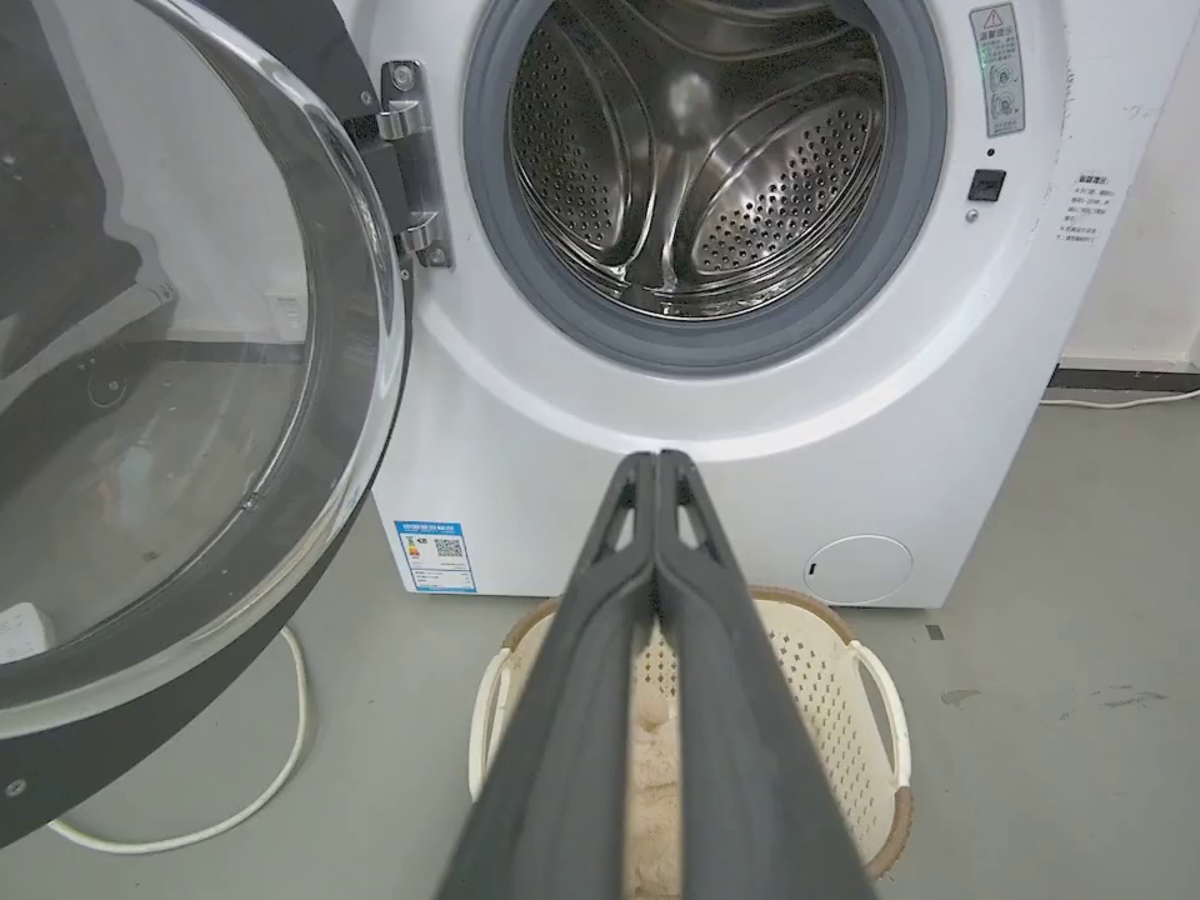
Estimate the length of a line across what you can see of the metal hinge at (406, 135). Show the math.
Real size ≈ 13.8 cm
Edges: (395, 62), (426, 266)
Size in the image = √((426 − 395)² + (266 − 62)²) = 206 px
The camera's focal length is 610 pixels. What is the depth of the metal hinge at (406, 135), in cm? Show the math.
Depth = focal length × real size ÷ size in the image = 610 × 13.8 ÷ 206 = 40.9 cm
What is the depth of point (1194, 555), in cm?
80.5
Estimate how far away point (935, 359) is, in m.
0.503
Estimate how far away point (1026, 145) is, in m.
0.417
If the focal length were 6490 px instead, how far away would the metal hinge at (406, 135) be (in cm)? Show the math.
Depth = focal length × real size ÷ size in the image = 6490 × 13.8 ÷ 206 = 434.8 cm
